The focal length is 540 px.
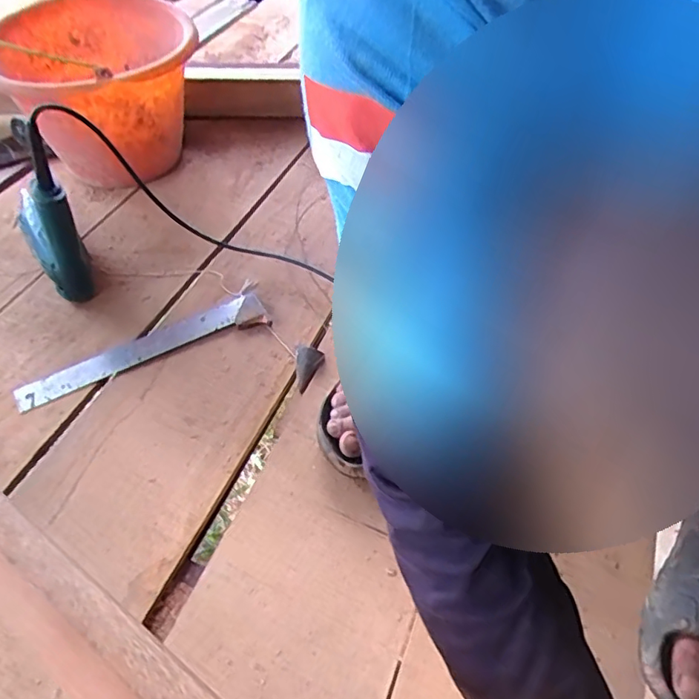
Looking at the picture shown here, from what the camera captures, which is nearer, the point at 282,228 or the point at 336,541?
the point at 336,541

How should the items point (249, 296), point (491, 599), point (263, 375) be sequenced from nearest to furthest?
point (491, 599) → point (263, 375) → point (249, 296)

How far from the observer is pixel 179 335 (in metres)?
0.66

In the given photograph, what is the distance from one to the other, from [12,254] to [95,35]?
0.37 m

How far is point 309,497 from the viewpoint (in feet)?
1.79

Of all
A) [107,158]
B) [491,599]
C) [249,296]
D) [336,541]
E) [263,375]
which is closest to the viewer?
[491,599]

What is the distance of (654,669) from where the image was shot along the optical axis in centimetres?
44.3

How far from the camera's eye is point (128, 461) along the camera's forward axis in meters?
0.56

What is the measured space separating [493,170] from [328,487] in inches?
16.34

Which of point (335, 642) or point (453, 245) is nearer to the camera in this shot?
point (453, 245)

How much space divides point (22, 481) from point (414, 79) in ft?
1.81

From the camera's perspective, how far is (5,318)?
654 millimetres

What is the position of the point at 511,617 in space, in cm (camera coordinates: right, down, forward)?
(8.4, 13.9, 28.2)

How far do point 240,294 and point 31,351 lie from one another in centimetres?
25.6

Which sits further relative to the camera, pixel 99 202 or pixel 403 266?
pixel 99 202

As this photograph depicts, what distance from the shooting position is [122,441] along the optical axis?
1.879 feet

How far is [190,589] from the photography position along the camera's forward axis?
19.94 inches

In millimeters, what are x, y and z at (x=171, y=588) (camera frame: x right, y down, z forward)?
(-165, 222, 498)

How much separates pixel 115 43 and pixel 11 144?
22.4 centimetres

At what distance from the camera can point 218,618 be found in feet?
1.56

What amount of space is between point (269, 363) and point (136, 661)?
41.9 centimetres

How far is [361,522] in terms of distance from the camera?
0.53m

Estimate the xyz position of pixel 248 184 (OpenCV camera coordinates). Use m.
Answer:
(-0.160, -0.262, 0.856)
